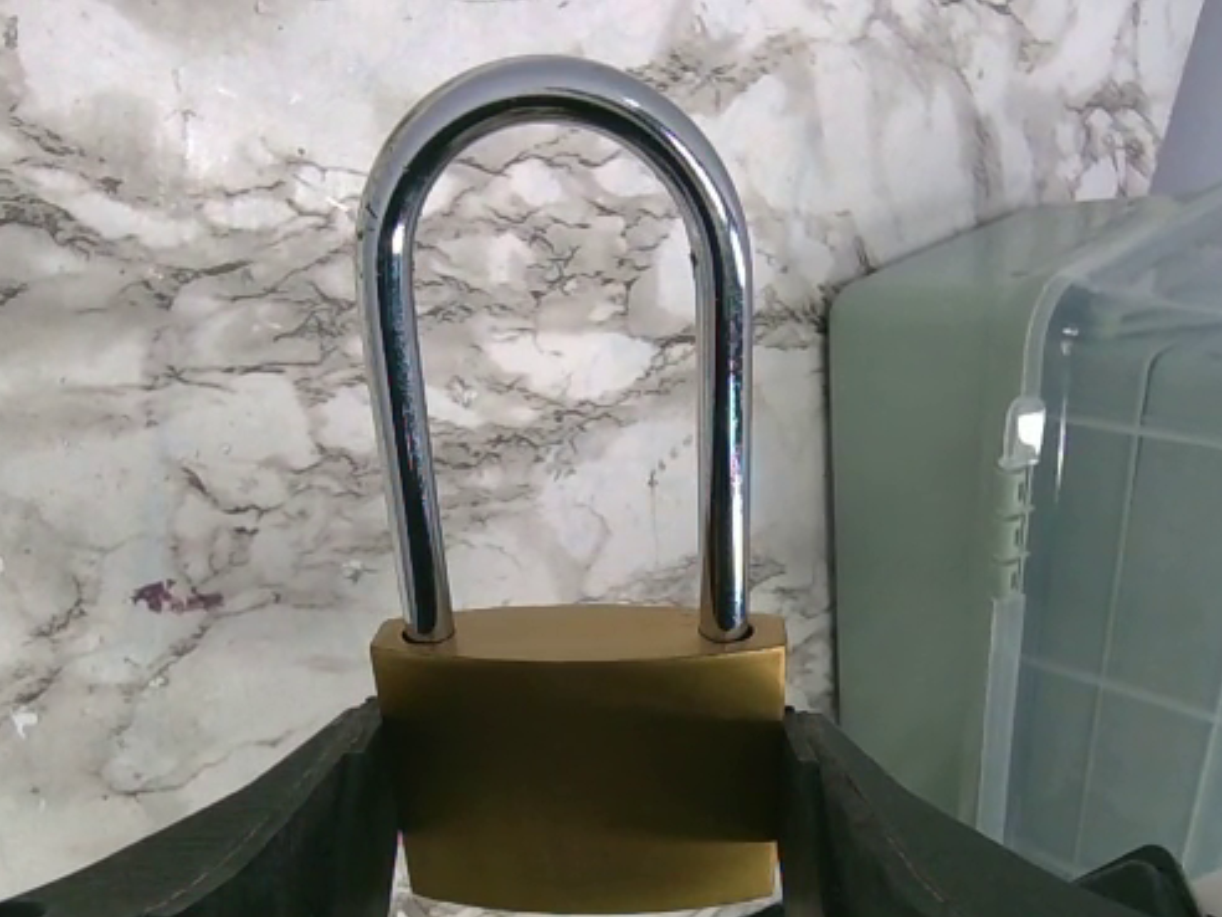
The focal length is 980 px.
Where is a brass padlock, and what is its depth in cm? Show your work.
Pixel: (584, 754)
Edge pixels: (557, 57), (586, 911)
Apparent size = sqrt((586 - 557)**2 + (911 - 57)**2) = 854 px
Real size ~ 11.3 cm
Depth = focal length * real size / apparent size = 980 * 11.3 / 854 = 13.0 cm
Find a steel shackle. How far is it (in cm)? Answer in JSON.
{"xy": [502, 95], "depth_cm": 10.4}
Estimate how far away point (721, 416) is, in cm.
11.7
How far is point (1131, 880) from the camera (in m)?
0.18
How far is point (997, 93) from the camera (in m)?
0.47
